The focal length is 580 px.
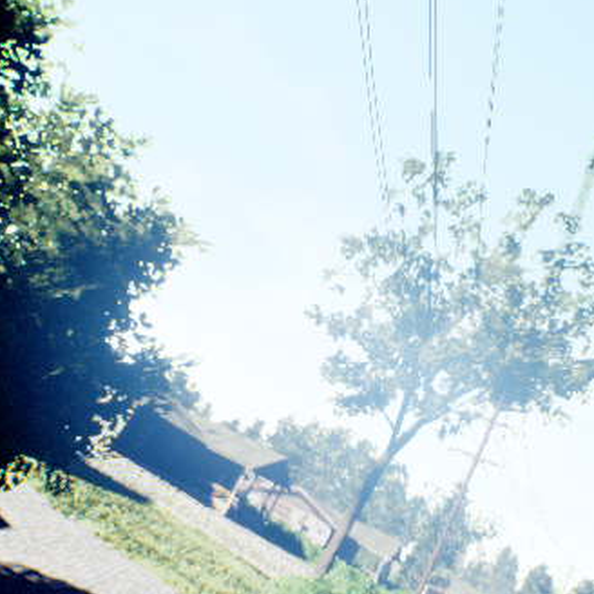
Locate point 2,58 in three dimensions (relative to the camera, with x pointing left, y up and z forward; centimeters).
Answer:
(444, 363, 1068)

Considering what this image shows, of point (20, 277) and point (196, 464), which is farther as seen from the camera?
point (196, 464)

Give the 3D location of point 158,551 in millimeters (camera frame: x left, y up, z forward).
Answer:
(4858, -9368, 21407)

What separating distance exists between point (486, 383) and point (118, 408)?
88.0 feet

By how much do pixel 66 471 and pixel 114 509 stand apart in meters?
17.4

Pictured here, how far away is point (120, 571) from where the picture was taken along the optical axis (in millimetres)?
15791

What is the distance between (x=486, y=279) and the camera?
24.3 m

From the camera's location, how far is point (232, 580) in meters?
24.7

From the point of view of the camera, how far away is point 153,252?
859 centimetres

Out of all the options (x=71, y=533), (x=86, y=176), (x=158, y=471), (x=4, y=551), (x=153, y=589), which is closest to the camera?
(x=86, y=176)

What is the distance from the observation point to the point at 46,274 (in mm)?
7396

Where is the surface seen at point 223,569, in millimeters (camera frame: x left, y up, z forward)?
(3123, -12287, 25675)

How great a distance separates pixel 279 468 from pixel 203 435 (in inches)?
301

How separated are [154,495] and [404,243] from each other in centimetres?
1954

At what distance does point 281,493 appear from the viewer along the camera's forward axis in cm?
5527

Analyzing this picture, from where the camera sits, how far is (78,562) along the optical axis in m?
14.7

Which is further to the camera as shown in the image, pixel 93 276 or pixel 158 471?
pixel 158 471

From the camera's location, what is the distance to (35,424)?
301 inches

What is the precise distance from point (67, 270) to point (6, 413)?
1.75 meters

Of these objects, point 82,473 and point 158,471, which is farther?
point 158,471

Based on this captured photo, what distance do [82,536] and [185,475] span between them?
32990 millimetres

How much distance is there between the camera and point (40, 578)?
12305 millimetres

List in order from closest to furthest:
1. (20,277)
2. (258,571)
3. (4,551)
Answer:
(20,277), (4,551), (258,571)
